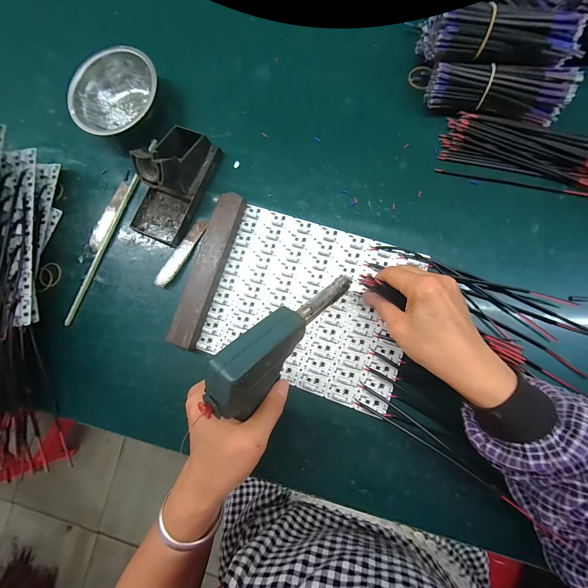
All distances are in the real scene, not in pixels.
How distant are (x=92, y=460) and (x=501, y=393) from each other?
1.364 meters

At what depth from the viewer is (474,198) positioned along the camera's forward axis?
0.309 m

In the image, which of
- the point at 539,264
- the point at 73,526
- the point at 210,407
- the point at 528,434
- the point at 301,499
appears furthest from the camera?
the point at 73,526

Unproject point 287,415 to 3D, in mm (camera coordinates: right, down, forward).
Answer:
(-7, 141, 292)

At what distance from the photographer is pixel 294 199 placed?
333 mm

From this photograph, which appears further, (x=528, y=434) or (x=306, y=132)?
(x=306, y=132)

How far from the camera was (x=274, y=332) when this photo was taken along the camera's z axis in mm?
189

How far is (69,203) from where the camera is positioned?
0.364 m

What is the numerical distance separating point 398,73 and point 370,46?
5.9cm

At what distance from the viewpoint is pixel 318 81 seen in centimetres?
35.2

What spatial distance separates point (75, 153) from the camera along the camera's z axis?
1.223ft

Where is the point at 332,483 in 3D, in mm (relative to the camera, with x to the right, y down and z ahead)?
(43, 209, 277)

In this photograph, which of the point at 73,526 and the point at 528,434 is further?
the point at 73,526

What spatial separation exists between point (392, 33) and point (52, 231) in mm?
550

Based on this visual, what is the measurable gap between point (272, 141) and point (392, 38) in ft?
0.709

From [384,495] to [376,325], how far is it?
18.1 cm

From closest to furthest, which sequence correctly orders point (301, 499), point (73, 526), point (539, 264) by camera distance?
1. point (539, 264)
2. point (301, 499)
3. point (73, 526)

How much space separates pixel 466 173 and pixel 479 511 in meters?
0.377

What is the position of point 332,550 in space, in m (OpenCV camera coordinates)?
(0.033, 0.223, 0.218)

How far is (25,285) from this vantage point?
0.312 metres

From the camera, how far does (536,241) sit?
0.971ft

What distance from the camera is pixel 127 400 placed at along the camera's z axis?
309mm

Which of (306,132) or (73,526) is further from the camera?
(73,526)
